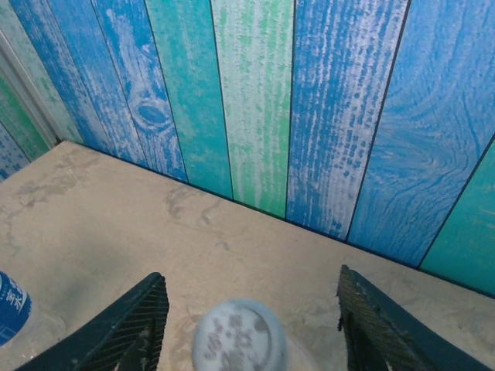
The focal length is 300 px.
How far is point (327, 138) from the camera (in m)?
0.345
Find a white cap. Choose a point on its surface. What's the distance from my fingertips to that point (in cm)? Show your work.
Where the fingertips would meet: pixel (252, 286), depth ≈ 9.6 cm
White cap: pixel (240, 337), depth ≈ 9.0 cm
Ahead = object depth − fingertip depth = 9.0 − 9.6 = -0.6 cm
Right of the fingertips ≈ -0.4 cm
Down from the fingertips ≈ 1.3 cm
Total distance = √(ahead² + right² + down²) = √((-0.6)² + (-0.4)² + 1.3²) = 1.5 cm
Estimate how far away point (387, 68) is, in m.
0.267
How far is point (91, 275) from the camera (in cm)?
40.7
